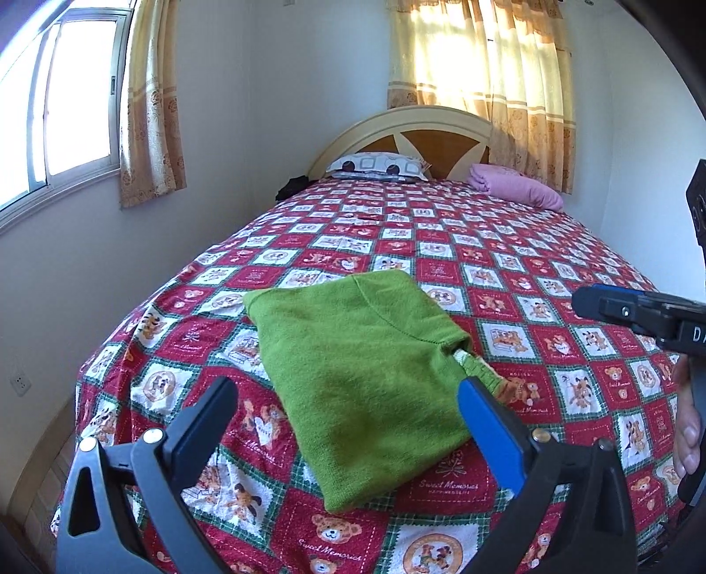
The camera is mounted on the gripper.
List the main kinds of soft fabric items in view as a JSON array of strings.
["green cloth item", "red checked bed cover", "pillow", "pink folded bedding", "curtains"]
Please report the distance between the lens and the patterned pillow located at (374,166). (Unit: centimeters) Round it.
Approximately 141 centimeters.
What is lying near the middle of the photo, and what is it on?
A green piece of cloth is lying on the bed's red patterned cover.
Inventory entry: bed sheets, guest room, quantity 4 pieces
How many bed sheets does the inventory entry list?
4 pieces
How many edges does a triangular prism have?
Nine edges
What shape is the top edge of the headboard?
A curved arch
